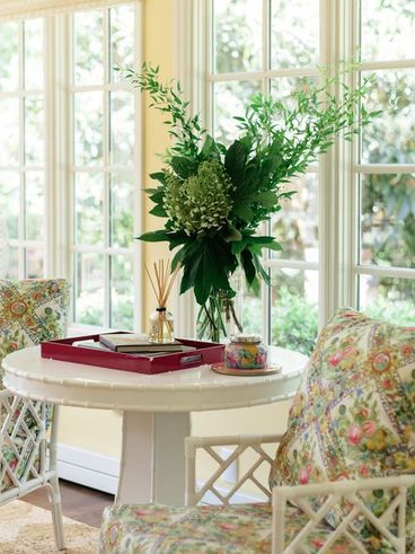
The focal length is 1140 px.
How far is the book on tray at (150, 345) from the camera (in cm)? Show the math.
Edge pixels: (103, 346), (193, 347)
Physical size ≈ 24.9 cm
Apparent size = √((193 - 103)² + (347 - 346)²) = 90 px
Depth = focal length · physical size / apparent size = 1140 · 24.9 / 90 = 315.4 cm
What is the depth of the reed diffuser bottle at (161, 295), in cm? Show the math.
Edge pixels: (162, 258), (162, 342)
Physical size ≈ 23.9 cm
Apparent size = 342 - 258 = 84 px
Depth = focal length · physical size / apparent size = 1140 · 23.9 / 84 = 324.4 cm
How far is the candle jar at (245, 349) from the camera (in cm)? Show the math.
Edge pixels: (224, 352), (267, 352)
Physical size ≈ 11.4 cm
Apparent size = 267 - 224 = 43 px
Depth = focal length · physical size / apparent size = 1140 · 11.4 / 43 = 302.2 cm
